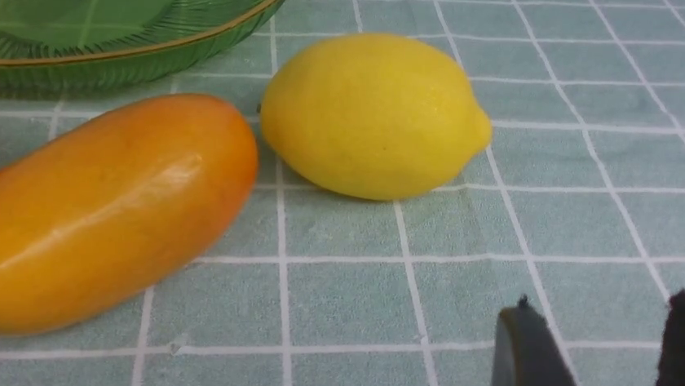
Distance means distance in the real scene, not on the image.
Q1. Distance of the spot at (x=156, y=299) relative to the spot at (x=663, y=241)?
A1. about 19.9 cm

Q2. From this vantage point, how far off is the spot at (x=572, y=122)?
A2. about 35.3 cm

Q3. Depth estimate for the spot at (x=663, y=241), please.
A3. about 30.2 cm

